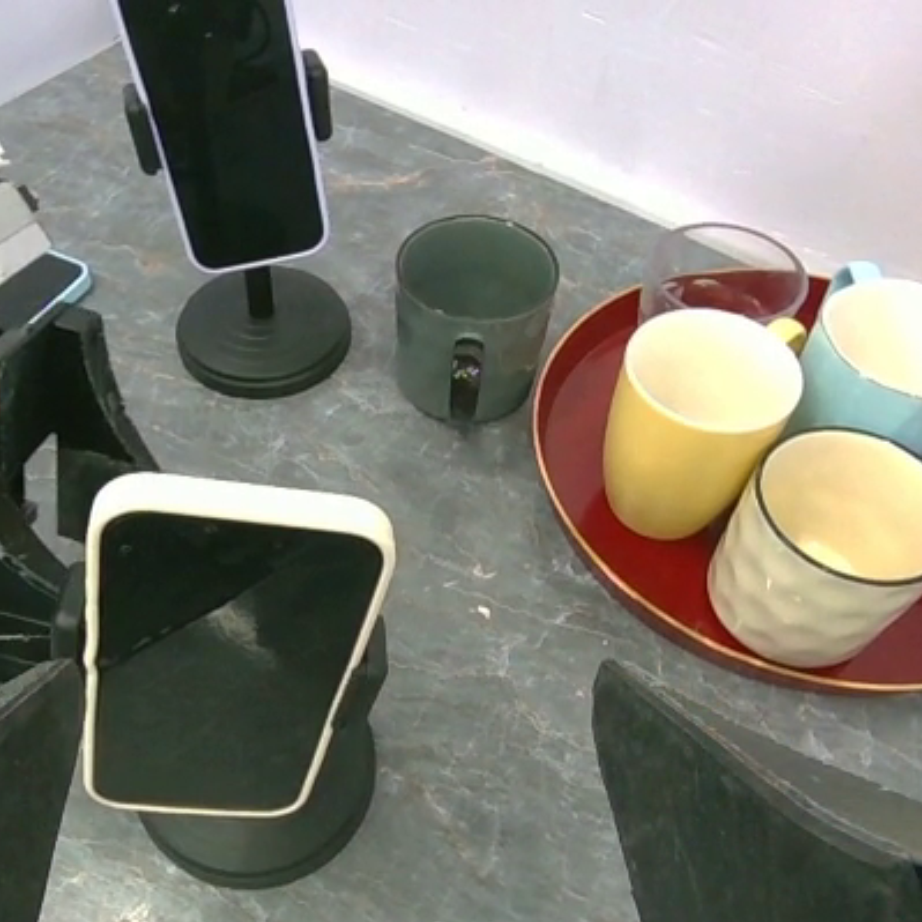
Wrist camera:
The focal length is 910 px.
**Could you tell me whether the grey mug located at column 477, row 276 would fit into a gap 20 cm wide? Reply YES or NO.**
YES.

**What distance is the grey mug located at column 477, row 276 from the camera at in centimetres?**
53.2

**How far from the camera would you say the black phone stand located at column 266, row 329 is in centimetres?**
56.7

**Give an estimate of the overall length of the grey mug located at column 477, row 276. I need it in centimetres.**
11.7

